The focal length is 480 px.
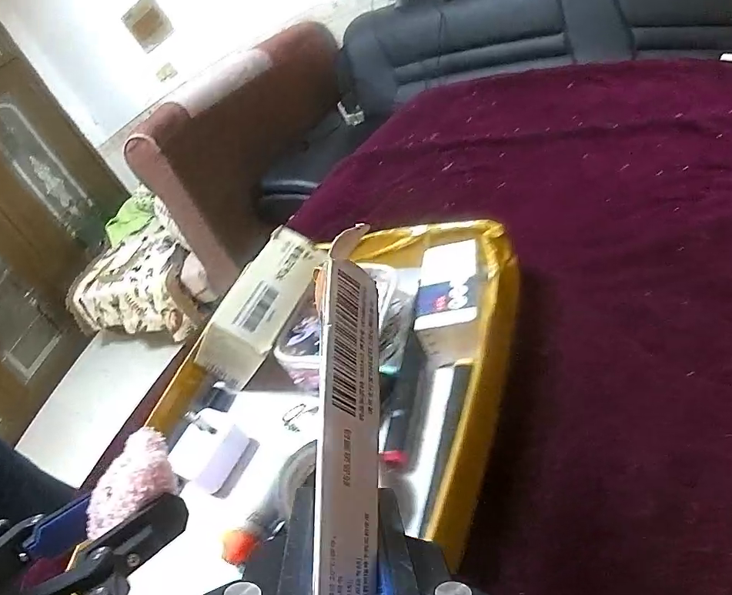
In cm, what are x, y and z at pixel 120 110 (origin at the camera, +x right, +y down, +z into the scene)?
(-149.5, -124.4, 253.2)

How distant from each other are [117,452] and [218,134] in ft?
3.93

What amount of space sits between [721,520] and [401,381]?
7.33 inches

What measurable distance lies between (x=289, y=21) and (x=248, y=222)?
3.326ft

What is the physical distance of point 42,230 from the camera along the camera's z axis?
97.39 inches

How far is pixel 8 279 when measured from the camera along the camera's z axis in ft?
7.46

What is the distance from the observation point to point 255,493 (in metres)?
0.26

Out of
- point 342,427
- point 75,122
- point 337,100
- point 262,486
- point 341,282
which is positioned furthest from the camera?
point 75,122

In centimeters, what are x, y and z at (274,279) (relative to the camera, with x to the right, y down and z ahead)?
(-6.1, -1.3, 31.6)

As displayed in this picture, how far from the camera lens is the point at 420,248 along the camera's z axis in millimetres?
326

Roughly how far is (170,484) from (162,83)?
8.773 feet

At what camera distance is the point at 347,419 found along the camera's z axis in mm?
98

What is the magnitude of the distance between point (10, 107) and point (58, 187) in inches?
27.14

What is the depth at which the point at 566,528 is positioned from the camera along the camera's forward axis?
6.89 inches

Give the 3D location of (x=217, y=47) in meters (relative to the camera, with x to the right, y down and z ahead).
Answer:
(-0.681, -1.241, 1.985)

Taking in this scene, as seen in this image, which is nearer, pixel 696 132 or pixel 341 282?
pixel 341 282

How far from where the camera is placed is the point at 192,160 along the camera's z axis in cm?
127.8

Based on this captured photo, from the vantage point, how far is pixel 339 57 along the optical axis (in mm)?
1612

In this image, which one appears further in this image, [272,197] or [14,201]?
[14,201]

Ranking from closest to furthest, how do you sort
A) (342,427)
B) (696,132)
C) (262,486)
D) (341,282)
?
(342,427) < (341,282) < (262,486) < (696,132)

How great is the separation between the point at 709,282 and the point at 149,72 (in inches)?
107.98

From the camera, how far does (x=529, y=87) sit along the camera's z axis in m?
0.58

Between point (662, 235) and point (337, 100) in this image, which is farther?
point (337, 100)
